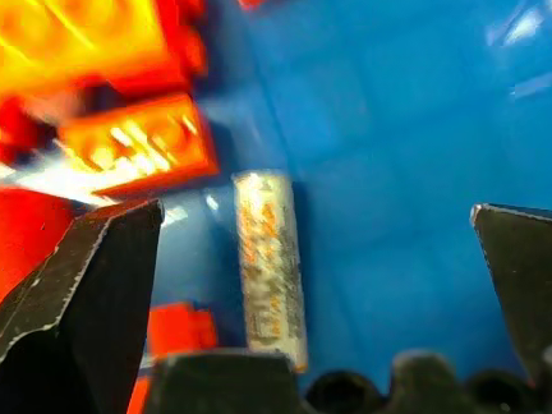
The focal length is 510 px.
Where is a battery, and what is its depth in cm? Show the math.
Pixel: (266, 216)
Endpoints: (242, 274), (298, 269)
Size in the image = √((298 − 242)² + (274 − 269)²) = 56 px
Actual size ≈ 1.3 cm
Distance from the camera = focal length × actual size ÷ size in the image = 510 × 1.3 ÷ 56 = 11.8 cm
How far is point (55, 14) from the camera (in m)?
0.100
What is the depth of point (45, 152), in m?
0.120
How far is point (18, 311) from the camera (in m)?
0.062
